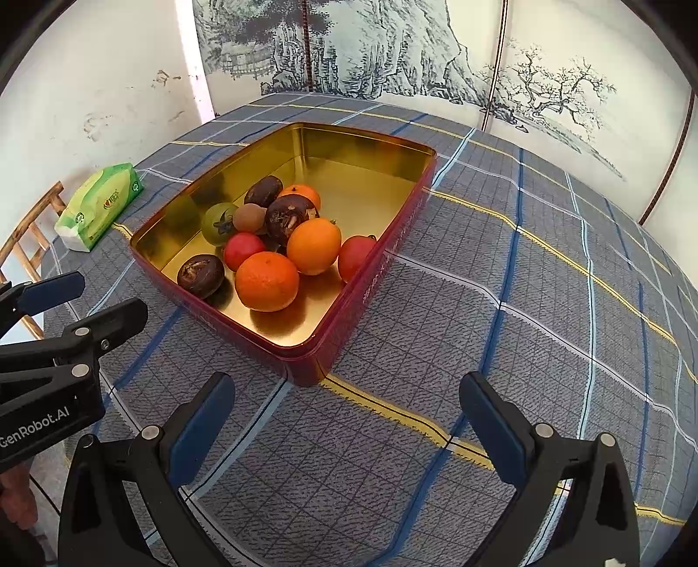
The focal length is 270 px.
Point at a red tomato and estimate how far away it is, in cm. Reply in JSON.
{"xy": [243, 244], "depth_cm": 17.8}
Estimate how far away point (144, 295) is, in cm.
18.3
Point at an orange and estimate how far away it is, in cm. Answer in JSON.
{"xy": [267, 278], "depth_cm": 15.4}
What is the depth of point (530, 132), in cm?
42.9
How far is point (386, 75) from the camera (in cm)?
50.0
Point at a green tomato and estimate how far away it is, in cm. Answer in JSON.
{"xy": [217, 225], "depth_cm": 18.7}
